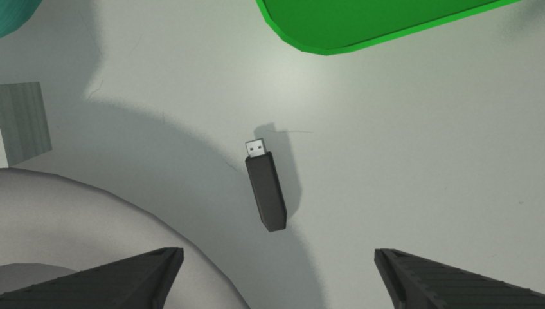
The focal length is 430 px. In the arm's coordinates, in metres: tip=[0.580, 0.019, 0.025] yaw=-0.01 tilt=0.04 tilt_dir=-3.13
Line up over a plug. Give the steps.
Plug: pixel (266, 185)
Where the gripper would land: (283, 196)
Offset right in the picture ≈ -0.007 m
Offset up in the picture ≈ 0.007 m
Picture right, in the arm's axes = (cos(yaw), sin(yaw)) = (cos(-0.01), sin(-0.01)) = (1.000, -0.010)
Picture up, in the arm's axes = (-sin(yaw), cos(yaw)) = (0.010, 1.000)
Move = offset right × picture right + offset up × picture up = -0.007 × (1.000, -0.010) + 0.007 × (0.010, 1.000) = (-0.007, 0.007) m
Goal = tip + move = (0.580, 0.019) + (-0.007, 0.007) = (0.573, 0.026) m
Distance to move = √((-0.007)² + 0.007²) = 0.010 m
Lined up before the move (within 0.02 m)? 0.010 < 0.02, so yes
